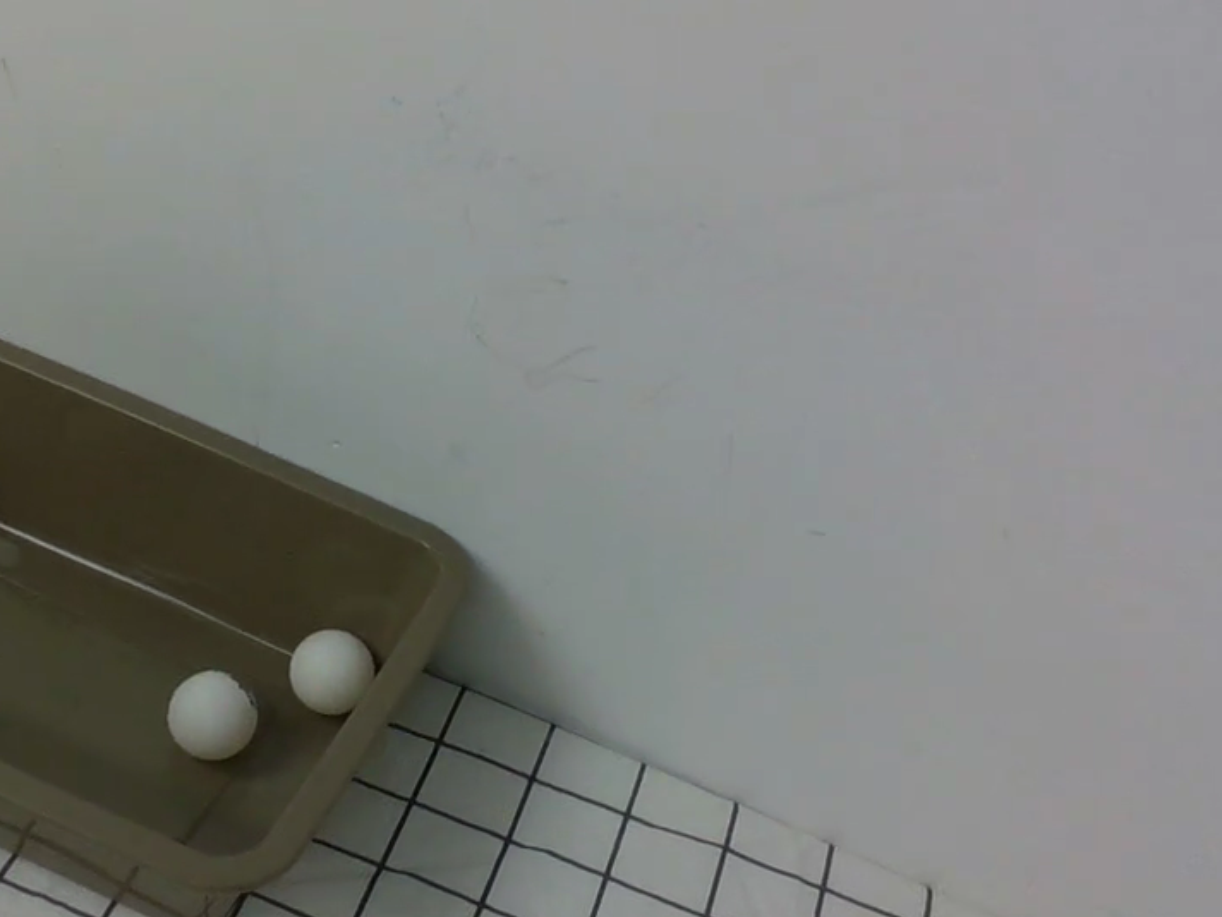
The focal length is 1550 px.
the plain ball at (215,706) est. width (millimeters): 40
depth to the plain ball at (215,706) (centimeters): 69.6
